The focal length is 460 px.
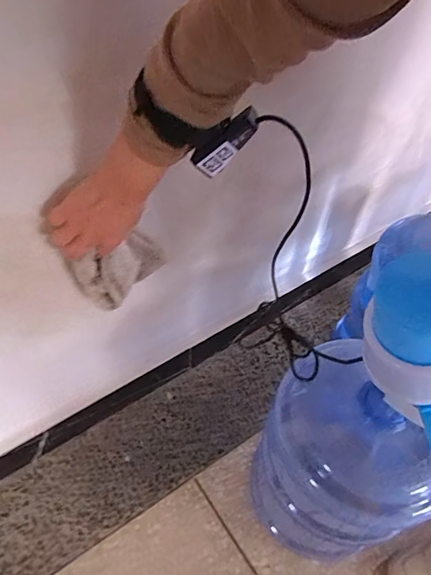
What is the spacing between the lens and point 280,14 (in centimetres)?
27.5

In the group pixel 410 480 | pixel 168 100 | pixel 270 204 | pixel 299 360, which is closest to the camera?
pixel 168 100

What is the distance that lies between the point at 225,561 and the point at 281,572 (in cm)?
9.7

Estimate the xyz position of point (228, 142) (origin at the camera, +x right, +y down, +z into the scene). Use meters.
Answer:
(0.012, -0.130, 0.408)

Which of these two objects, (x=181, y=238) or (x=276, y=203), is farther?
(x=276, y=203)

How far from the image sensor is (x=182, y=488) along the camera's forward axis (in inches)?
33.70

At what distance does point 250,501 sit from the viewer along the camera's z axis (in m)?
0.854

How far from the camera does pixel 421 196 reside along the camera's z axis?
3.777 ft

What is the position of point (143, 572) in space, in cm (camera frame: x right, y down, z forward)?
(-12.1, 48.2, 77.3)

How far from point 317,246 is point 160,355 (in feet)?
1.335

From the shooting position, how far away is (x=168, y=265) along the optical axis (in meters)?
0.703

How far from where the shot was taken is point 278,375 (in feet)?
3.302

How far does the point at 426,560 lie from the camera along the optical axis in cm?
77.3

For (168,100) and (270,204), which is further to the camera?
(270,204)

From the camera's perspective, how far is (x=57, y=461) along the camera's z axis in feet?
2.869

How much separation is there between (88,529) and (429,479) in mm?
586

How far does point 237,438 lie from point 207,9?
2.599 feet

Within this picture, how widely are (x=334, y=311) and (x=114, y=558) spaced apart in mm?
698

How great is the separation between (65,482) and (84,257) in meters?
0.531

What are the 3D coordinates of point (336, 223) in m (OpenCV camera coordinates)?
(0.254, -0.134, 0.959)

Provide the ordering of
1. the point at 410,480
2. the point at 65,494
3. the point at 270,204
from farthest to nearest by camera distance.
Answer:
1. the point at 65,494
2. the point at 270,204
3. the point at 410,480

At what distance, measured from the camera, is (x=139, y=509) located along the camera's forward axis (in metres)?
0.833

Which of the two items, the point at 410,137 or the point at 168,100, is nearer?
the point at 168,100
